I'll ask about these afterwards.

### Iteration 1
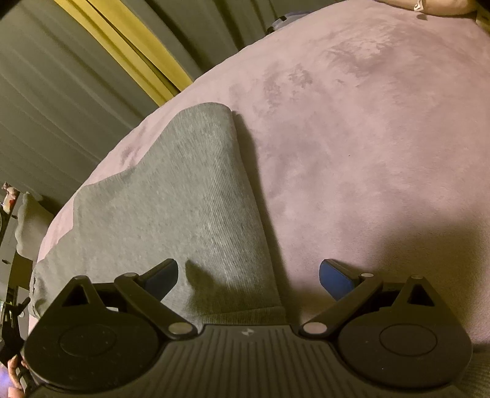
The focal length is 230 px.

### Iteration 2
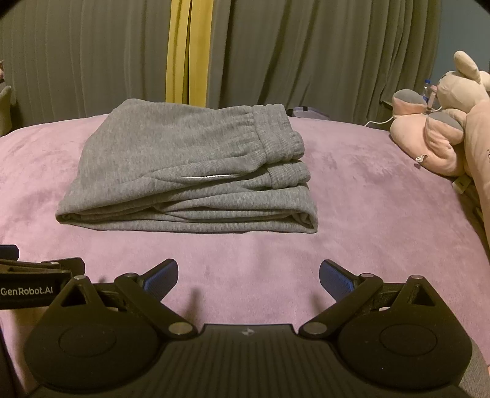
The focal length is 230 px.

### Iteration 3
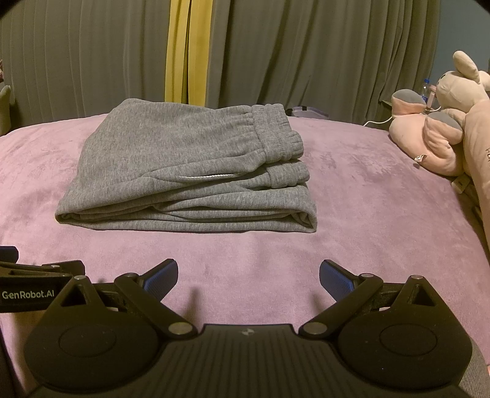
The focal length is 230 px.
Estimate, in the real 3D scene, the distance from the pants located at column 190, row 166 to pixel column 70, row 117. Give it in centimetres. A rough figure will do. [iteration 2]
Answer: 155
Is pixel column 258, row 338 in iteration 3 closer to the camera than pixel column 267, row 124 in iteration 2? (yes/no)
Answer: yes
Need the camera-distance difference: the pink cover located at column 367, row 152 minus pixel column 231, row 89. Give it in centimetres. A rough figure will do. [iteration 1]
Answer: -15
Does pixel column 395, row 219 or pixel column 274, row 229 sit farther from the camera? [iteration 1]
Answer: pixel column 274, row 229
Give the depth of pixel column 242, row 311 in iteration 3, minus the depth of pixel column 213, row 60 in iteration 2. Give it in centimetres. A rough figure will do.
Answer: -83
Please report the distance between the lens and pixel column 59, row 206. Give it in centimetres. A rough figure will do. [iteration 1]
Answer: 146
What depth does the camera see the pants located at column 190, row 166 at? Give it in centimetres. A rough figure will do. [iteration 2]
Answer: 24
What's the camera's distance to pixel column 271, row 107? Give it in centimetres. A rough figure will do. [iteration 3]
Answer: 35
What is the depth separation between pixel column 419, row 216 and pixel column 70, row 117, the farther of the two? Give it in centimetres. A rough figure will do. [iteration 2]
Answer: 79
